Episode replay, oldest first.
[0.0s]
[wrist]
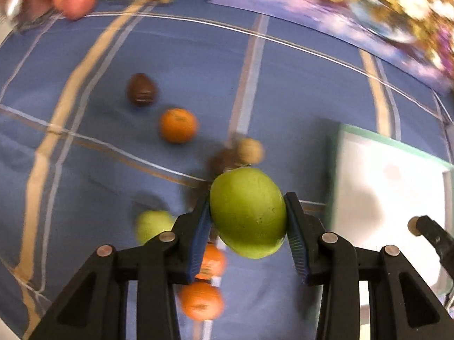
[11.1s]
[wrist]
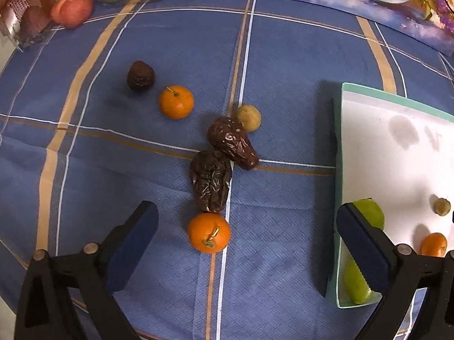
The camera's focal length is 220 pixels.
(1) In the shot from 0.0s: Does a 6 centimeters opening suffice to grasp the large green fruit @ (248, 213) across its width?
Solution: yes
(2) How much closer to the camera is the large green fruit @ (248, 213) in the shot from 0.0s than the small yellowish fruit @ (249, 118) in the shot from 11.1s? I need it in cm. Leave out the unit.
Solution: 11.6
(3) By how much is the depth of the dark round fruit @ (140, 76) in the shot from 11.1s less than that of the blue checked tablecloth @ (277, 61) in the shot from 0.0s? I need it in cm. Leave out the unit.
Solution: 6.7
